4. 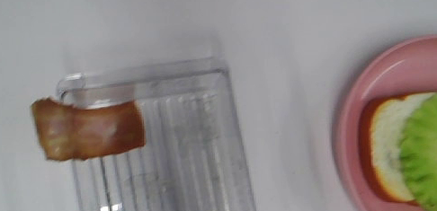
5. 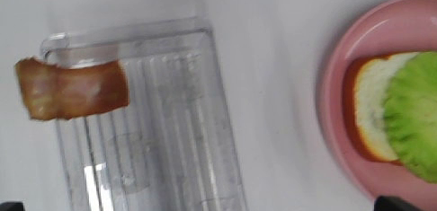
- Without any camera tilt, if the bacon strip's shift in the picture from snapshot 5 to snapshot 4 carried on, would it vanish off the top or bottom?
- Bottom.
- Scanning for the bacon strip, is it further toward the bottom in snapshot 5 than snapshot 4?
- No.
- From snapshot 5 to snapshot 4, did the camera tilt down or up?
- Up.
